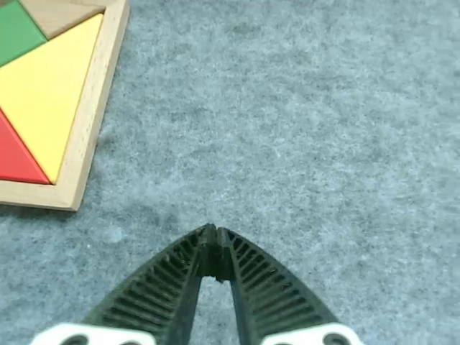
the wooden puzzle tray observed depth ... 0.165 meters
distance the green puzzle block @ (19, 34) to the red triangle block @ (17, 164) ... 0.071 meters
